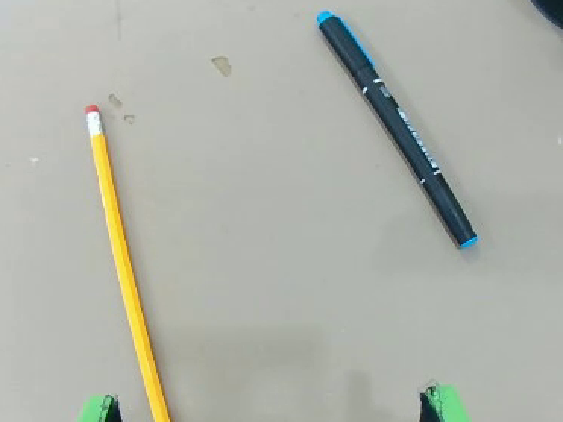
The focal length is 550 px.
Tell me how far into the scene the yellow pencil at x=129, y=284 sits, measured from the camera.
From where the picture was taken, the yellow pencil at x=129, y=284 is about 25.0 cm away.
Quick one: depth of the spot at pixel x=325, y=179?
The camera is separated from the spot at pixel x=325, y=179 by 25.5 cm.
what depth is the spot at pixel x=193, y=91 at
Relative to the camera, the spot at pixel x=193, y=91 sits at a depth of 27.0 cm.
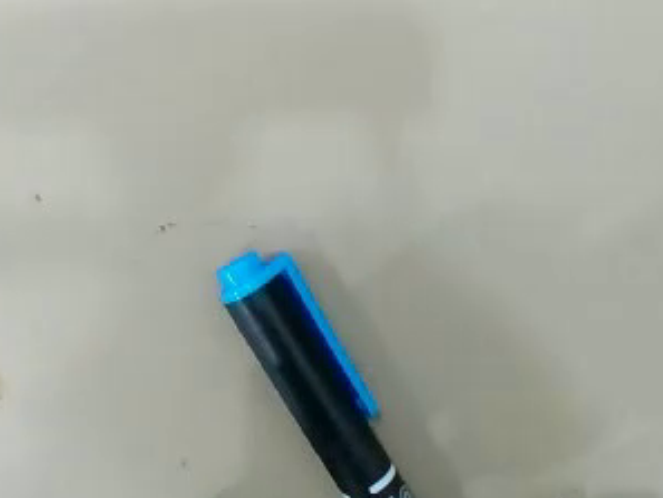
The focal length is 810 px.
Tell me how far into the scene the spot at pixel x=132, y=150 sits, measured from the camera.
From where the picture was taken, the spot at pixel x=132, y=150 is about 13.5 cm away.
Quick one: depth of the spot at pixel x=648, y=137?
The camera is separated from the spot at pixel x=648, y=137 by 13.4 cm.
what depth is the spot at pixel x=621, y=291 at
Relative to the camera, the spot at pixel x=621, y=291 sits at a depth of 13.9 cm.
